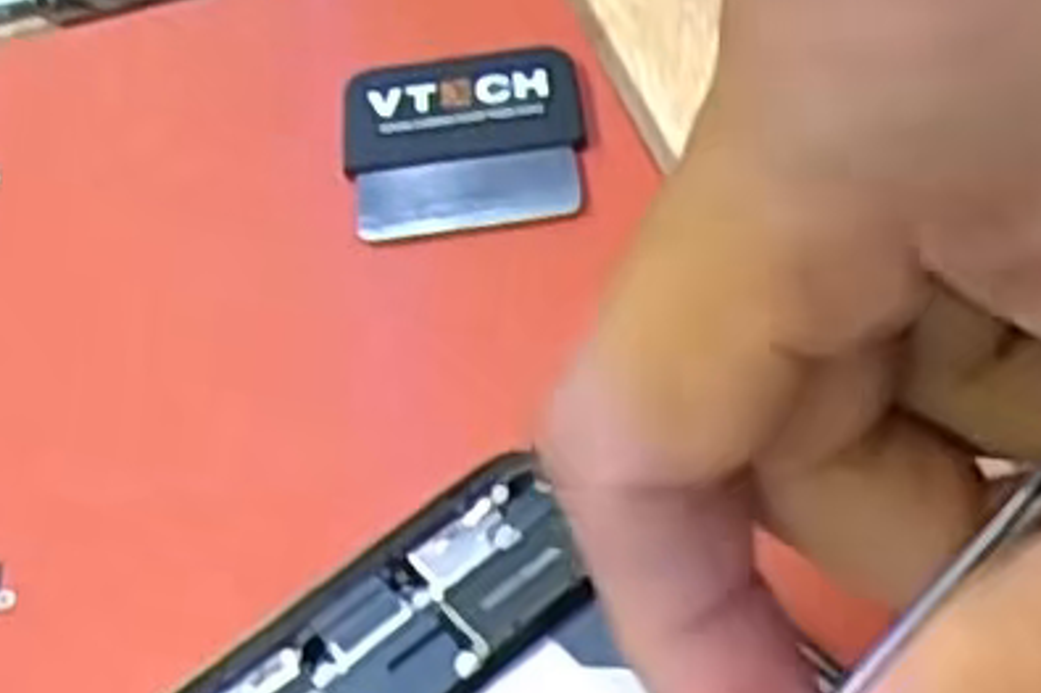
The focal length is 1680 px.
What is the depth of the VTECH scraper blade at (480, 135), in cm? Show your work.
Edge pixels: (341, 140), (588, 140)
True size: about 4.1 cm
Size in pixels = 588 - 341 = 247 px
Depth = focal length * true size / size in pixels = 1680 * 4.1 / 247 = 27.9 cm
